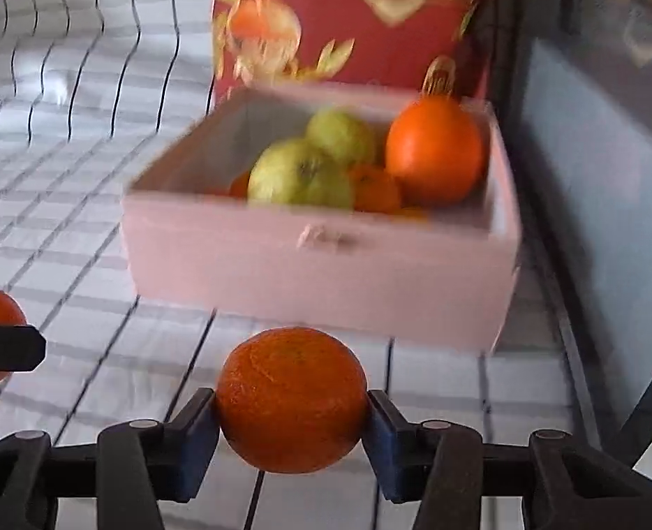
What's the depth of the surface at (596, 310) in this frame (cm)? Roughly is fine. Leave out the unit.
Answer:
22
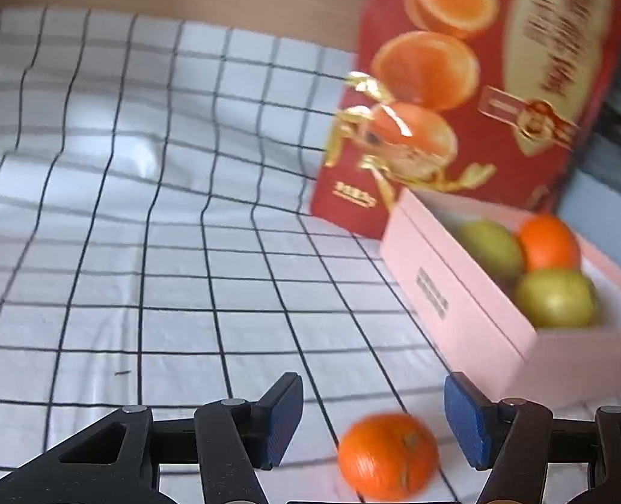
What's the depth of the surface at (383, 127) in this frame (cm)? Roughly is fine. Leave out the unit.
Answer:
39
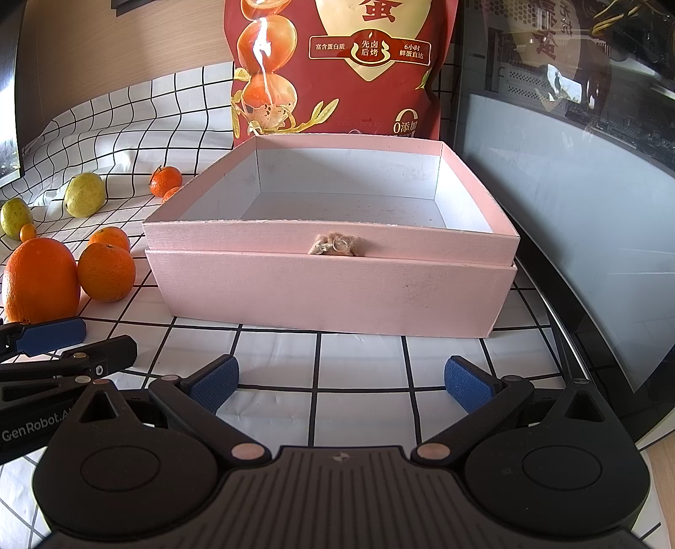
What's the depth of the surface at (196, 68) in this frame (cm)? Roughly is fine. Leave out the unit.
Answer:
33
